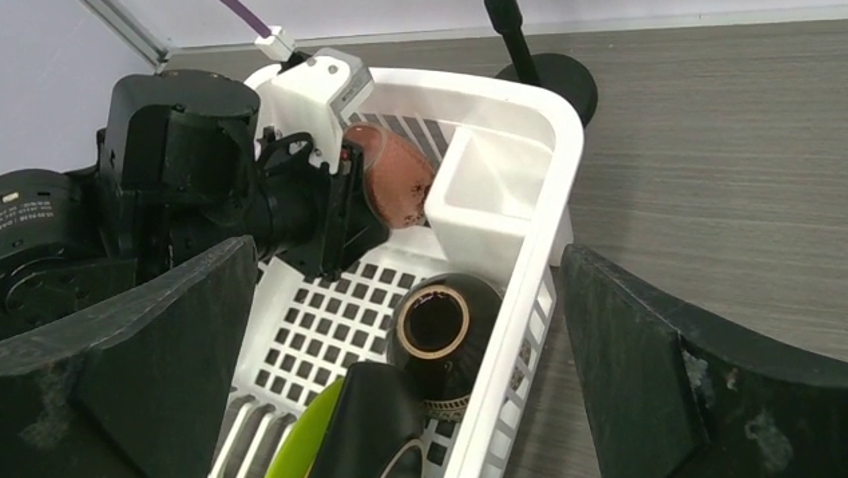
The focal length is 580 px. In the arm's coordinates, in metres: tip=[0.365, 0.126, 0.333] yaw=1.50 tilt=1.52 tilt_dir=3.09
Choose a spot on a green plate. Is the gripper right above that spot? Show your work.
Green plate: at (288, 471)
Going straight down, the gripper lands at: (593, 472)
Error right in the picture: about -0.155 m
Error up in the picture: about -0.010 m
Picture right, in the arm's axes = (cos(yaw), sin(yaw)) = (cos(1.50), sin(1.50)) = (0.071, 0.997)
Picture up, in the arm's axes = (-sin(yaw), cos(yaw)) = (-0.997, 0.071)
Move = error right * picture right + error up * picture up = -0.155 * (0.071, 0.997) + (-0.010) * (-0.997, 0.071) = (-0.001, -0.155) m
Target = tip + move = (0.365, 0.126) + (-0.001, -0.155) = (0.364, -0.029) m
Distance to move = sqrt((-0.001)^2 + (-0.155)^2) = 0.155 m
Lined up (within 0.02 m)? 0.155 >= 0.02, so no
